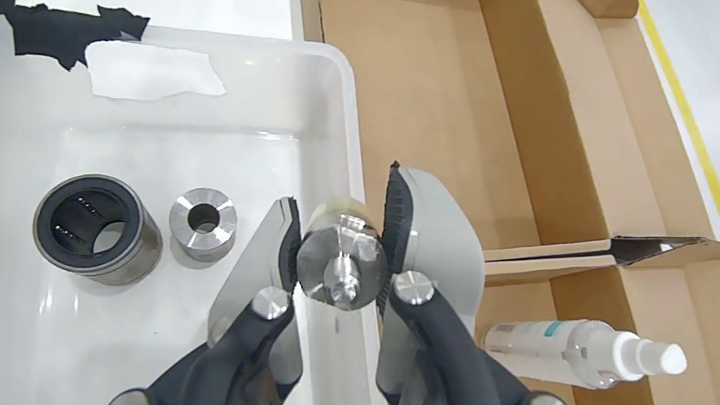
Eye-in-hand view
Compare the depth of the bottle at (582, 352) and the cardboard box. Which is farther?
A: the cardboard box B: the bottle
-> A: the cardboard box
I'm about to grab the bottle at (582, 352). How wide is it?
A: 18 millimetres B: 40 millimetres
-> B: 40 millimetres
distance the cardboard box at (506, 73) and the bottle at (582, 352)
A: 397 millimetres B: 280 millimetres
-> B: 280 millimetres
